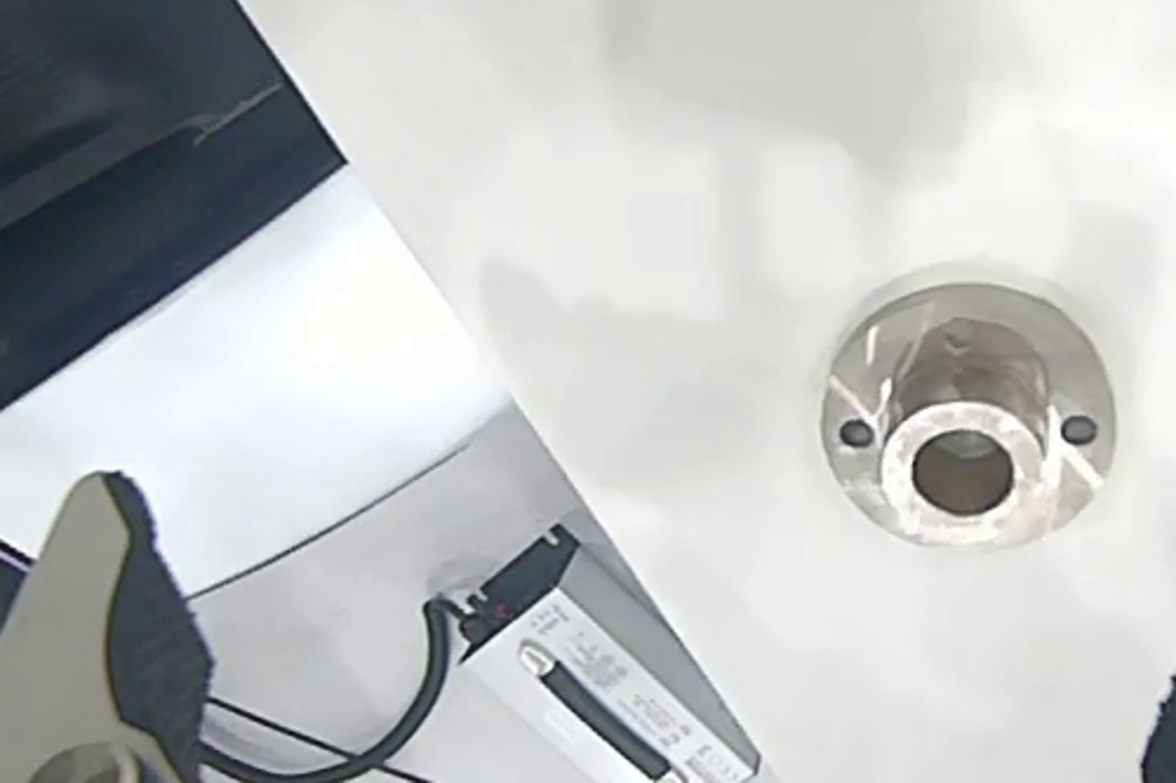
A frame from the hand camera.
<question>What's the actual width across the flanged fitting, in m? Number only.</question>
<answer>0.057</answer>
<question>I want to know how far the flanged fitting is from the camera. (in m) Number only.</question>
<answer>0.202</answer>
